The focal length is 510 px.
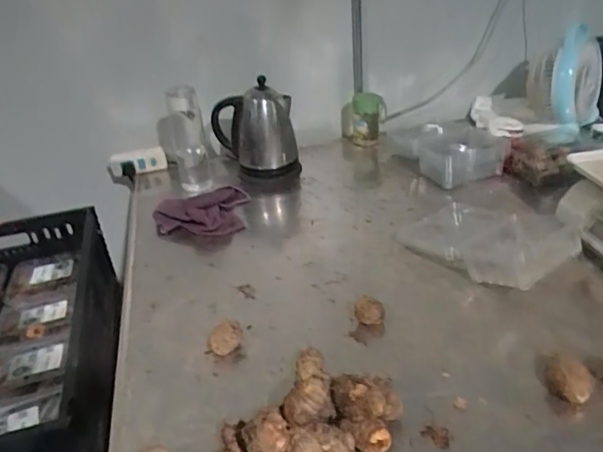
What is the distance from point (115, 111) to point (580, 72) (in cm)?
111.5

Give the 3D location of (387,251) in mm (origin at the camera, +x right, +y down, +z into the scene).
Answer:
(156, 46, 935)

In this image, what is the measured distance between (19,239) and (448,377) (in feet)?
2.953

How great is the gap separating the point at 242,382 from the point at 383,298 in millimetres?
257

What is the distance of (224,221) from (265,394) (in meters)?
0.416

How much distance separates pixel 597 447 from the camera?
572mm

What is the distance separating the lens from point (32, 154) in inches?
48.46

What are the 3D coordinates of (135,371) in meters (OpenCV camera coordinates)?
(-0.237, 0.207, 0.731)

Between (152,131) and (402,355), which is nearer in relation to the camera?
(402,355)

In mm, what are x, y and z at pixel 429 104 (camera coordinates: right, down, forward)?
(335, -320, 1350)

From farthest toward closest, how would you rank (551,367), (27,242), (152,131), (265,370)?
1. (152,131)
2. (27,242)
3. (265,370)
4. (551,367)

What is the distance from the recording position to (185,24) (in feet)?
3.576

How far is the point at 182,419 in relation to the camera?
659 millimetres

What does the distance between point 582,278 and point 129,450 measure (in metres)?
0.710

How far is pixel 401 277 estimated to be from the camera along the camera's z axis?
0.858 m

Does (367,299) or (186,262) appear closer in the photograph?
(367,299)

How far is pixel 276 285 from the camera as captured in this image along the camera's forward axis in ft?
2.912

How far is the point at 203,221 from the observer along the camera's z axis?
39.50 inches

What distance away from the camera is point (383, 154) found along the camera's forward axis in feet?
4.156

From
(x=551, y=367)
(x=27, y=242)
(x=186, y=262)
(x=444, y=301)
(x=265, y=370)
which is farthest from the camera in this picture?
(x=27, y=242)

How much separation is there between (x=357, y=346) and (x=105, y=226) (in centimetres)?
77.7

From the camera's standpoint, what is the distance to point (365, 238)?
3.234 ft

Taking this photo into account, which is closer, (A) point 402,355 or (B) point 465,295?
(A) point 402,355
